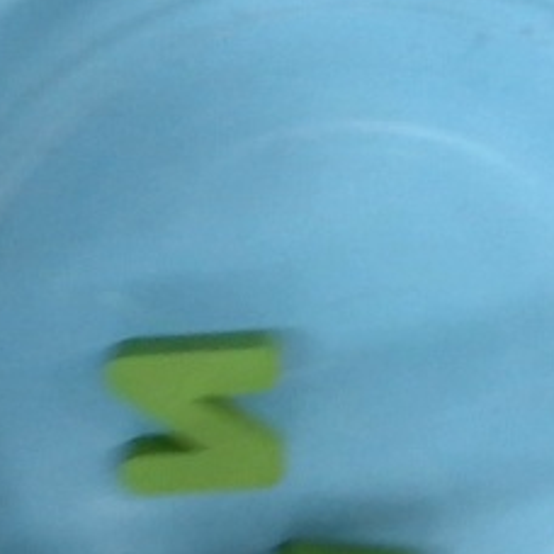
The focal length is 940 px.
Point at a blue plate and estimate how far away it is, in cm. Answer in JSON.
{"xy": [433, 120], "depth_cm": 16.4}
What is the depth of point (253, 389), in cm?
17.4
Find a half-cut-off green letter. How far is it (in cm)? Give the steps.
Location: (178, 380)
Endpoints: (190, 335), (199, 491)
Span in the image = sqrt((199 - 190)^2 + (491 - 335)^2) = 156 px
Actual span: about 3.1 cm
Depth = focal length * actual span / span in the image = 940 * 3.1 / 156 = 18.7 cm
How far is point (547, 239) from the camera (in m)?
0.174
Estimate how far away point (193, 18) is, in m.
0.151
